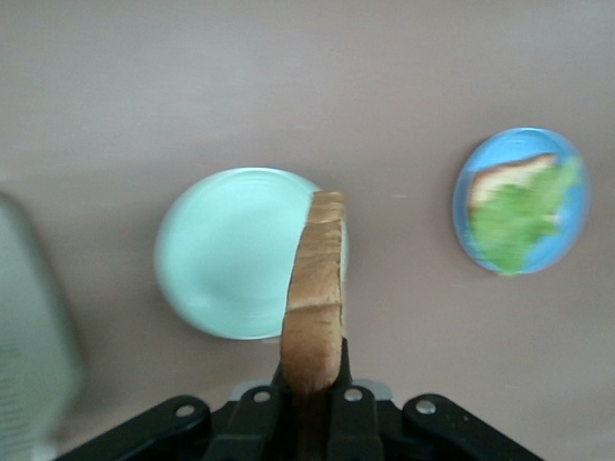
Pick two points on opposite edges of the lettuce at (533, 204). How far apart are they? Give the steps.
Actual size ≈ 18.2 cm
Opposite edges: (483, 253), (579, 161)
Apparent size = √((579 − 483)² + (253 − 161)²) = 133 px
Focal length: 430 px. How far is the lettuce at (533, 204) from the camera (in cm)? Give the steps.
Depth = focal length × actual size ÷ apparent size = 430 × 18.2 ÷ 133 = 58.8 cm
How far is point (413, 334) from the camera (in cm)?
58.3
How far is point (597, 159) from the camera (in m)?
0.625
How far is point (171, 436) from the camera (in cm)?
10.0
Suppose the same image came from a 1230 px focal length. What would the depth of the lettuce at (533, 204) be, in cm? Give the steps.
Depth = focal length × actual size ÷ apparent size = 1230 × 18.2 ÷ 133 = 168.3 cm
